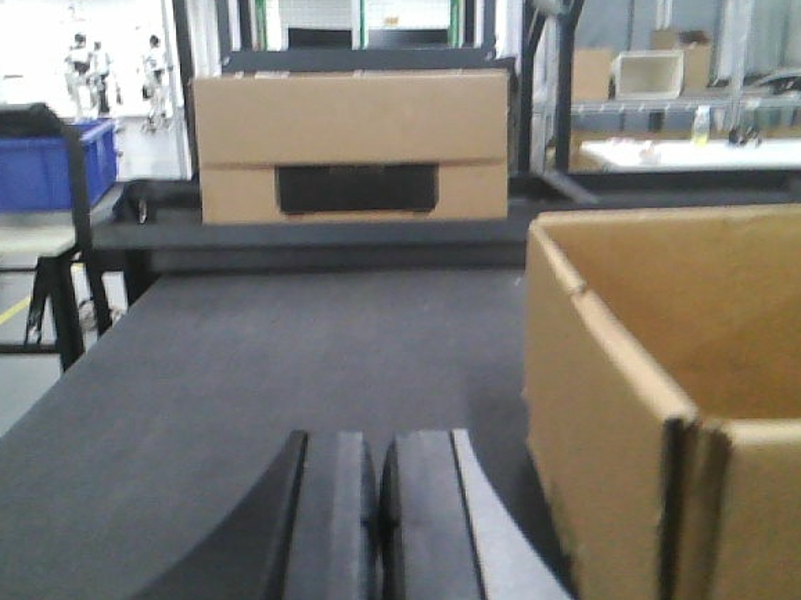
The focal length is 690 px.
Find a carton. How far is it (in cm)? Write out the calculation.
Position in the image: (263, 126)
Endpoints: (199, 149), (506, 144)
Size in pixels = sqrt((506 - 199)^2 + (149 - 144)^2) = 307 px
Actual size: about 46.2 cm
Distance from the camera = focal length * actual size / size in pixels = 690 * 46.2 / 307 = 103.8 cm
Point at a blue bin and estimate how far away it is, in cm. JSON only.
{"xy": [24, 169], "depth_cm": 145.3}
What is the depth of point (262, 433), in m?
0.628
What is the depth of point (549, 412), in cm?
49.6
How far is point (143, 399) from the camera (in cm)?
69.7
